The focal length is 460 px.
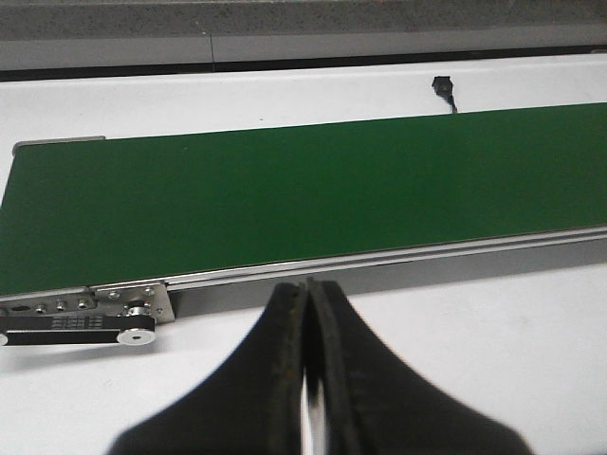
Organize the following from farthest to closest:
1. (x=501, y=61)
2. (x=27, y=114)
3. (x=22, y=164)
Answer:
1. (x=501, y=61)
2. (x=27, y=114)
3. (x=22, y=164)

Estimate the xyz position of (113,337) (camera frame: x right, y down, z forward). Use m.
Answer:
(-0.142, 0.098, 0.349)

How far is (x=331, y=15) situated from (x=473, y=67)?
0.719ft

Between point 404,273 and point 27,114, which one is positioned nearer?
point 404,273

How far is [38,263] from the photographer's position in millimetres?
343

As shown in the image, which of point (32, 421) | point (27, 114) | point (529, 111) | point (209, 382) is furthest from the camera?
point (27, 114)

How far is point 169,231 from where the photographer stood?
36.7 centimetres

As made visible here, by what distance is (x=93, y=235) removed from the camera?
1.186 feet

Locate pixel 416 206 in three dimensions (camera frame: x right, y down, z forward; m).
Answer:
(0.096, 0.000, 0.397)

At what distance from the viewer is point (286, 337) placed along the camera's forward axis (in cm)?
8.9

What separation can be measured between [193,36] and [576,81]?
1.660 feet

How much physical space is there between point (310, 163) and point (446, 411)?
36.2 centimetres

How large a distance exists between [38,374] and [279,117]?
35.3 centimetres

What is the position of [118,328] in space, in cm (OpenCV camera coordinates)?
(-13.5, 8.9, 34.0)

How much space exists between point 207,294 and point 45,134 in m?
0.271

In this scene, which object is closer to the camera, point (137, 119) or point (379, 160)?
point (379, 160)

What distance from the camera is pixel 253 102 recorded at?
56.7 centimetres

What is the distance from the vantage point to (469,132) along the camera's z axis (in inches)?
17.98

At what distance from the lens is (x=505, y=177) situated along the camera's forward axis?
1.386 ft

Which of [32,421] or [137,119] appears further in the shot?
[137,119]

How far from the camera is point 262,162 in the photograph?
41.8 cm

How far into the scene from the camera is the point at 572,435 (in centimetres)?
35.8

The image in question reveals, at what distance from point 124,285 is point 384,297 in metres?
0.220
